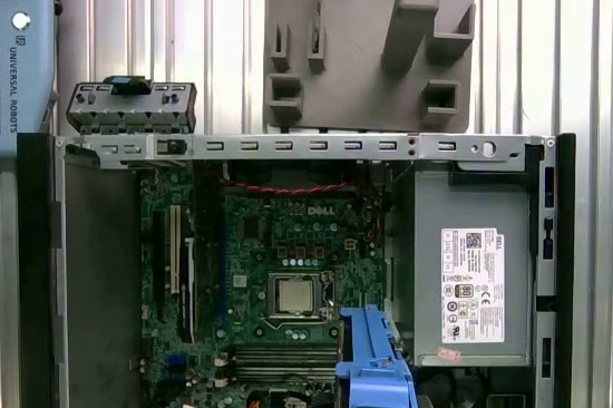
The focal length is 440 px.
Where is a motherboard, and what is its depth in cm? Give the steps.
Pixel: (252, 270)
Opposite edges: (141, 289), (383, 287)
Apparent span = sqrt((383 - 141)^2 + (289 - 287)^2) = 242 px
Physical span ≈ 24.1 cm
Depth = focal length * physical span / apparent span = 440 * 24.1 / 242 = 43.8 cm
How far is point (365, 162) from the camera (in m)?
0.294
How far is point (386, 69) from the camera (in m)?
0.443
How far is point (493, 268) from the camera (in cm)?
29.6
